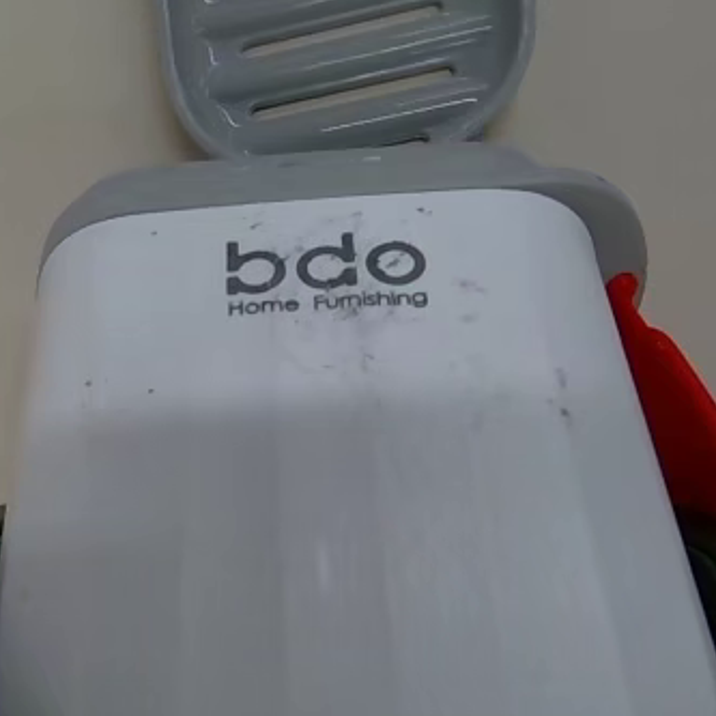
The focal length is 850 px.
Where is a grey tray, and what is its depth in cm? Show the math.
Location: (349, 48)
Endpoints: (164, 60), (527, 60)
Span in pixels = 527 − 164 = 363 px
Physical span ≈ 5.6 cm
Depth = focal length × physical span ÷ span in pixels = 850 × 5.6 ÷ 363 = 13.1 cm
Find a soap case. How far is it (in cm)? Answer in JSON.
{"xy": [353, 607], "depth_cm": 6.4}
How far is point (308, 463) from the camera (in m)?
0.069
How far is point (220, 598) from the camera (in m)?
0.065
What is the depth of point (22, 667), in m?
0.067
